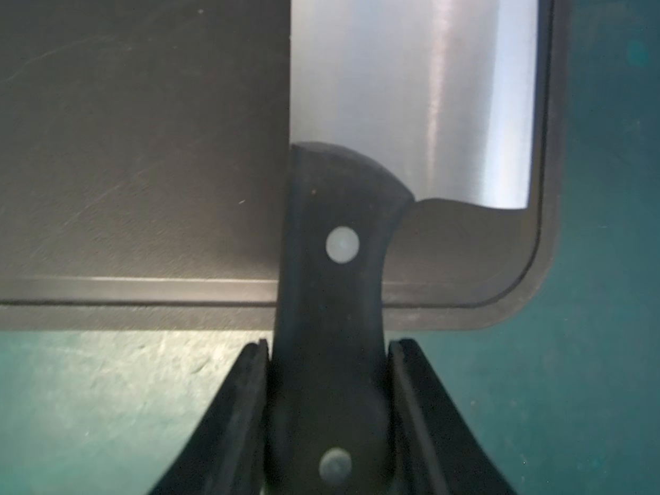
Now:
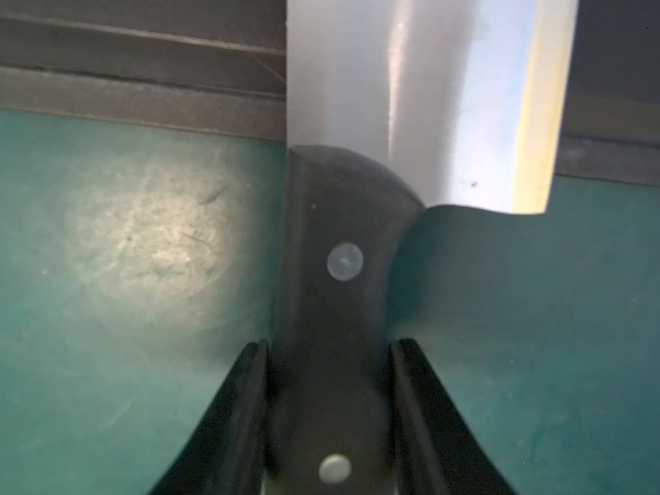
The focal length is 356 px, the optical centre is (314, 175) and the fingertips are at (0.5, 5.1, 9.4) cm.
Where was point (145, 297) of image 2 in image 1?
[154, 442]
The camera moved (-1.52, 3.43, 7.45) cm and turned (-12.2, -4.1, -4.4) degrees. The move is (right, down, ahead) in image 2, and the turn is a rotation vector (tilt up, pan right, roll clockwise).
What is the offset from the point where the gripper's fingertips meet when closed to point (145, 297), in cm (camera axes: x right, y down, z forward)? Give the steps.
In image 1: (154, 442)
Lens distortion: small
Corrected for the turn = (154, 442) rotated by (12.2, 4.1, 4.4) degrees = (186, 323)
Parallax in x = 186 − 145 = 41 px
Pixels from centre = 186 − 314 = -128 px
Depth = (focal length × move right − pixels from centre × move ahead) ÷ parallax = (356 × (-1.52) − (-128) × 7.45) ÷ 41 = (-541.12 − (-953.6)) ÷ 41 = 412.48 ÷ 41 = 10.1 cm
Right of the camera ≈ -4.8 cm
Down from the camera ≈ 3.2 cm
Offset = (right, down, depth) − fingertips = (-4.8, 3.2, 10.1) − (0.5, 5.1, 9.4) = (-5.3, -1.9, 0.7) cm
Is that point where the fingertips would close? no
